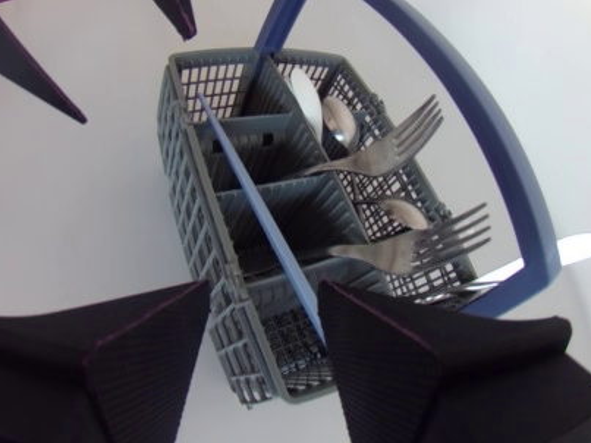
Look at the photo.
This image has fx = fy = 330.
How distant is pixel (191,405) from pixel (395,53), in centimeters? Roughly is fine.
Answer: about 64 centimeters
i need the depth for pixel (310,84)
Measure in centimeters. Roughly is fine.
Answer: about 21 centimeters
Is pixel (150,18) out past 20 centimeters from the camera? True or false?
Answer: true
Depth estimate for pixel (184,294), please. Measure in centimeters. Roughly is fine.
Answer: about 10 centimeters
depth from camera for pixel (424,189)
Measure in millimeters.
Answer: about 216 millimeters
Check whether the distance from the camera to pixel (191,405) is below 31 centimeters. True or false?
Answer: true
